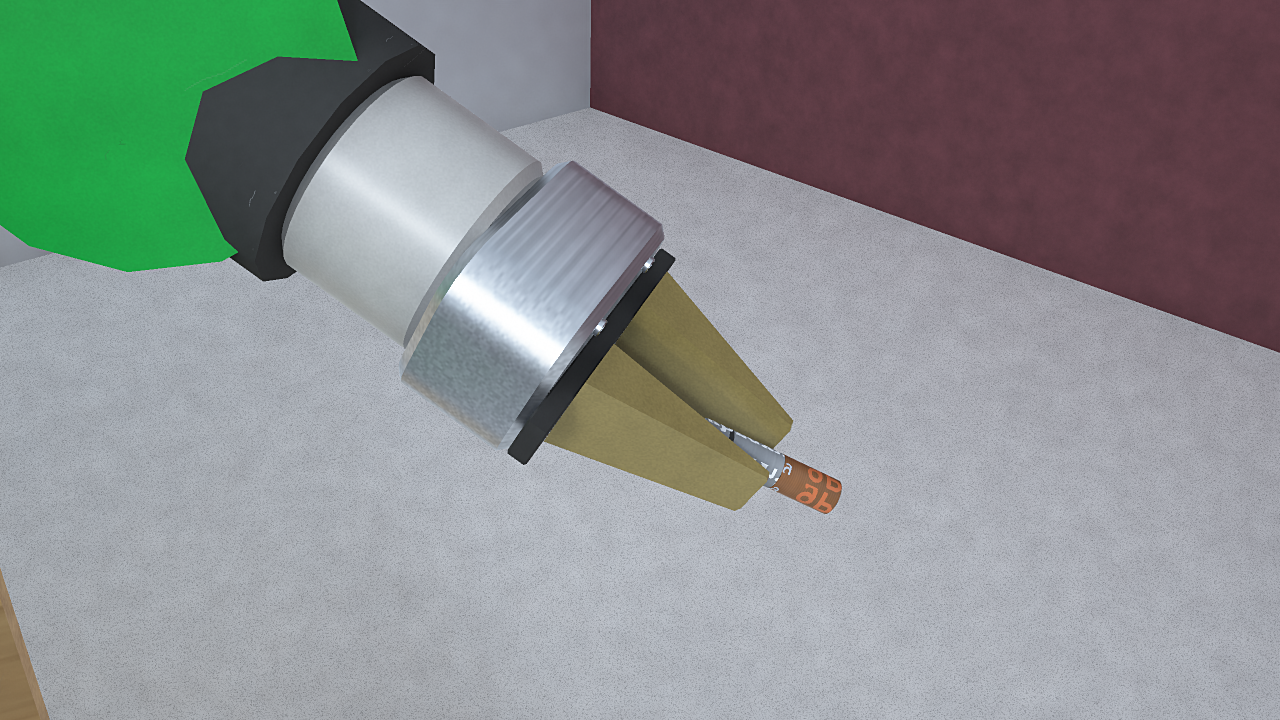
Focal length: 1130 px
> I need to know if the spot at (713, 516) is closer than 90 centimeters to the camera.
A: Yes
B: No
B
> Find the distance between the spot at (59, 686) and the camera.
A: 253 centimeters
B: 132 centimeters
B
> closer to camera: the spot at (1189, 485) or the spot at (182, 286)?
A: the spot at (182, 286)
B: the spot at (1189, 485)
B
